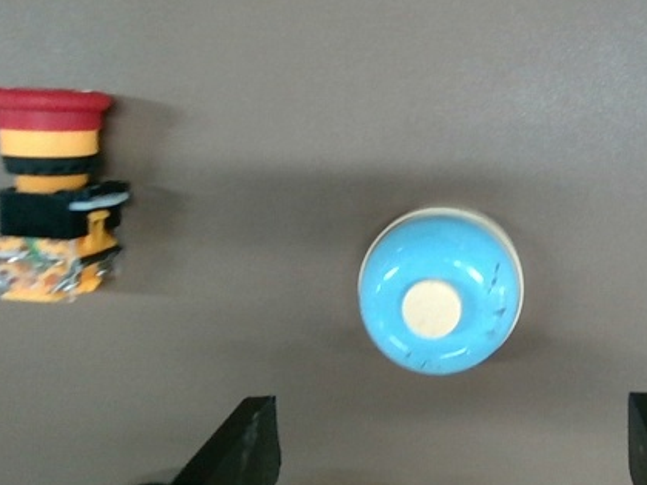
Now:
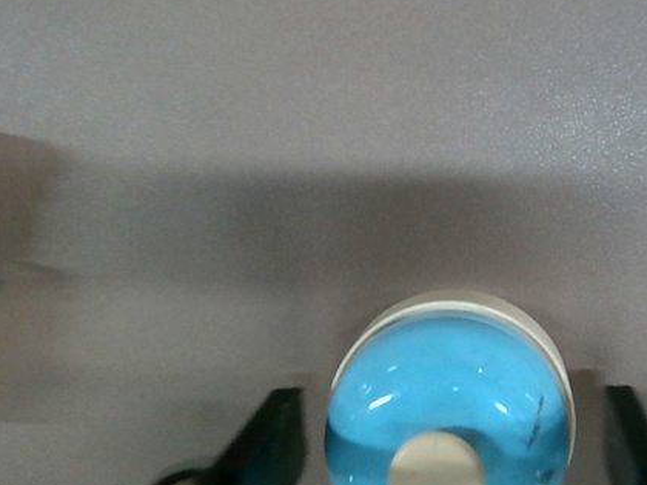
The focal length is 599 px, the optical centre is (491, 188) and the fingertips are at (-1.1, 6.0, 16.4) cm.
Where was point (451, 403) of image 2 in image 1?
[440, 265]
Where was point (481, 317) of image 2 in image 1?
[461, 217]
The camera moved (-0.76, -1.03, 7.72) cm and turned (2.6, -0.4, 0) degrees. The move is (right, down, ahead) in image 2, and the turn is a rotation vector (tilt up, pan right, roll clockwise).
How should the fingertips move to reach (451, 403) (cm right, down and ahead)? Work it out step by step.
In image 1: (440, 265)
Lens distortion: small
Without the rotation = (440, 265) rotated by (-2.6, 0.4, 0) degrees = (444, 293)
Disparity in y = 293 - 403 = -110 px
Pixels from centre = 293 - 188 = 105 px
Depth = (focal length * move down - pixels from centre * move ahead) / disparity = (599 * (-1.03) - 105 * 7.72) / (-110) = (-616.97 - 810.6) / (-110) = -1427.57 / (-110) = 13.0 cm
Right of the camera = (x - centre x) * depth / focal length = (451 - 491) * 13.0 / 599 = -0.9 cm
Down from the camera = (y - centre y) * depth / focal length = (403 - 188) * 13.0 / 599 = 4.7 cm
From the fingertips = (right, down, depth) - fingertips = (-0.9, 4.7, 13.0) - (-1.1, 6.0, 16.4) = (0.2, -1.3, -3.4) cm
Would closing now pinch that exact spot? maybe
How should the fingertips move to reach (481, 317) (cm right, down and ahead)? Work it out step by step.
In image 1: (461, 217)
Lens distortion: small
Without the rotation = (461, 217) rotated by (-2.6, 0.4, 0) degrees = (465, 244)
Disparity in y = 244 - 317 = -73 px
Pixels from centre = 244 - 188 = 56 px
Depth = (focal length * move down - pixels from centre * move ahead) / disparity = (599 * (-1.03) - 56 * 7.72) / (-73) = (-616.97 - 432.32) / (-73) = -1049.29 / (-73) = 14.4 cm
Right of the camera = (x - centre x) * depth / focal length = (481 - 491) * 14.4 / 599 = -0.2 cm
Down from the camera = (y - centre y) * depth / focal length = (317 - 188) * 14.4 / 599 = 3.1 cm
From the fingertips = (right, down, depth) - fingertips = (-0.2, 3.1, 14.4) - (-1.1, 6.0, 16.4) = (0.9, -2.9, -2.0) cm
Would closing now pinch that exact spot? no
